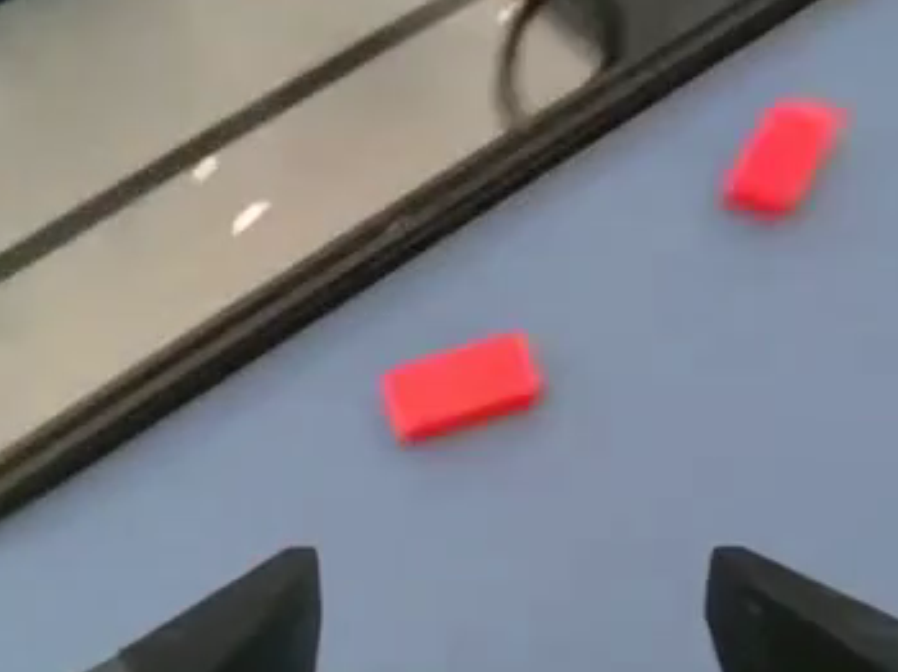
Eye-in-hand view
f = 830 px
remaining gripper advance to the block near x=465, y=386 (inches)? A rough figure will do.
Close to 10 inches.
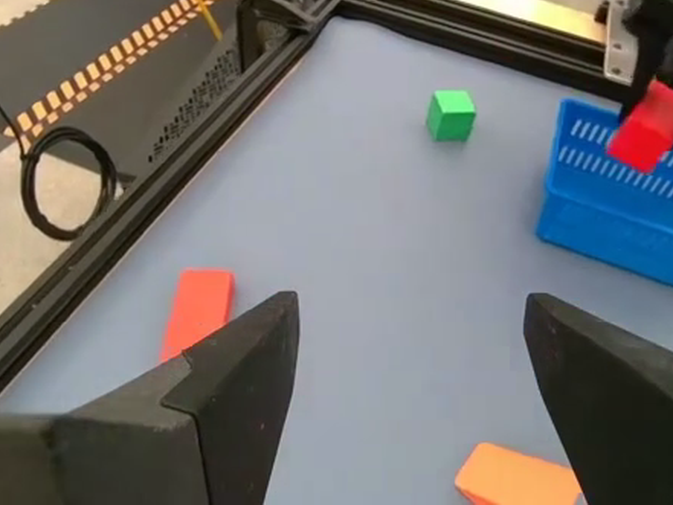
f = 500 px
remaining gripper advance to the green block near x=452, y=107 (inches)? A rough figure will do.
Close to 13 inches.
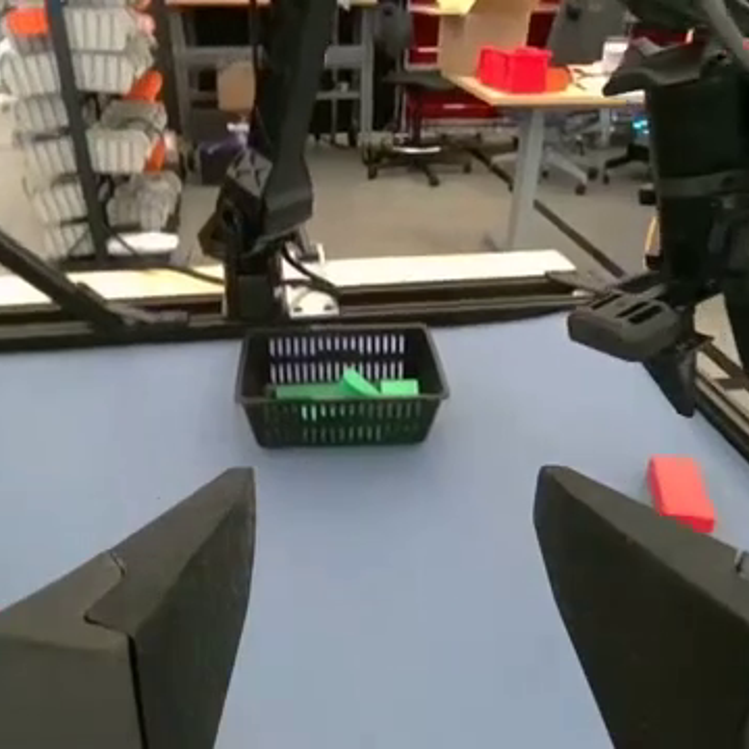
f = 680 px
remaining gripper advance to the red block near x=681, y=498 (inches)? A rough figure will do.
Close to 11 inches.
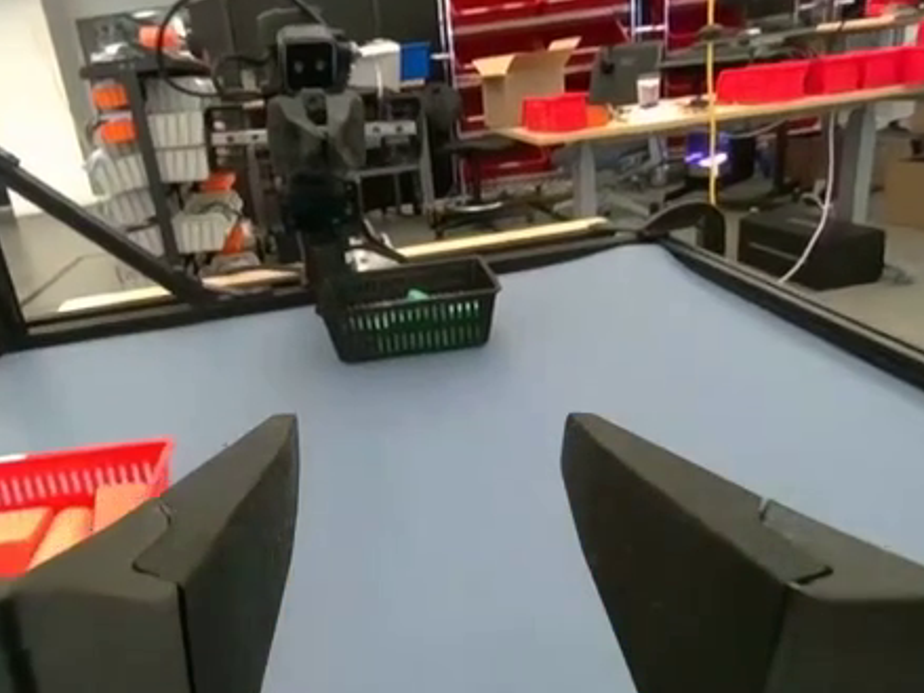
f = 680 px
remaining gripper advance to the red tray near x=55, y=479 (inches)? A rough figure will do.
Close to 9 inches.
